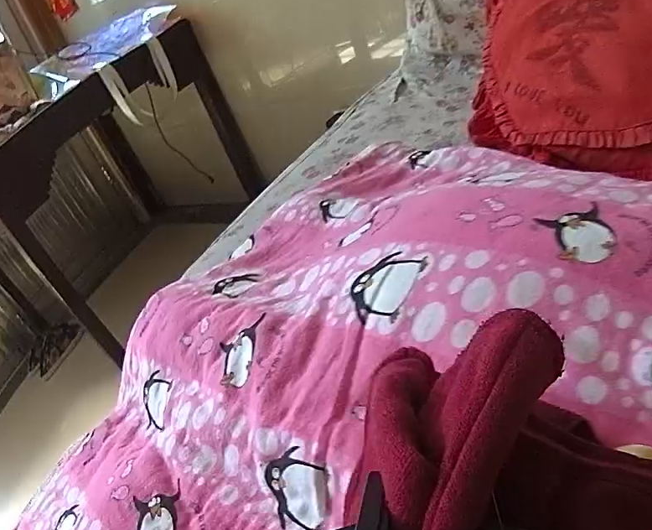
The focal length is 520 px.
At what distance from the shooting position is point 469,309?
270 mm

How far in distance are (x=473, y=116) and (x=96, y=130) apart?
6.500 feet

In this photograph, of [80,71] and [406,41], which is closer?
[406,41]

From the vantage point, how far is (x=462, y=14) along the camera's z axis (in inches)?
28.57

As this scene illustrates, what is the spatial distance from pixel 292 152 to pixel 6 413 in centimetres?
151.4

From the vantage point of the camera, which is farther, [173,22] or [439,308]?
[173,22]

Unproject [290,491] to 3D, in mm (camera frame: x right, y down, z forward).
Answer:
(-24, 130, 280)

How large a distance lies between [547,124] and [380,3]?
828 mm

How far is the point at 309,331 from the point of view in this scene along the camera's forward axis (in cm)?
33.3

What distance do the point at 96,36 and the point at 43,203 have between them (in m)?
0.661

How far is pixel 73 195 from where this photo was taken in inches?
85.53

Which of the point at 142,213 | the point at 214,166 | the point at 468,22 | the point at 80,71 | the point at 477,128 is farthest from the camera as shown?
the point at 142,213

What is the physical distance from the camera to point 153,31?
4.704ft

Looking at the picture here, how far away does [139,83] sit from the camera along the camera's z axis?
1.433 meters

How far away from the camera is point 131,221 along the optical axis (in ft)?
7.938

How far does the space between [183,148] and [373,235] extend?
1775 millimetres

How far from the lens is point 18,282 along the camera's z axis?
6.237 ft

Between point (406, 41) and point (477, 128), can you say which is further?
point (406, 41)

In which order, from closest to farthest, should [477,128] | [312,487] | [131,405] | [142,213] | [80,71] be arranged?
[312,487] < [131,405] < [477,128] < [80,71] < [142,213]

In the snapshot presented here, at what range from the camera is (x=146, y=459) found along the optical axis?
35.9cm

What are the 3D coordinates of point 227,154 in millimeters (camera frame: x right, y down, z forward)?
(-362, -404, 1832)

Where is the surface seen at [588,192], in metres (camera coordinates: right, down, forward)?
(0.169, -0.053, 0.307)

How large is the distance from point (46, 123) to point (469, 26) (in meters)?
1.118
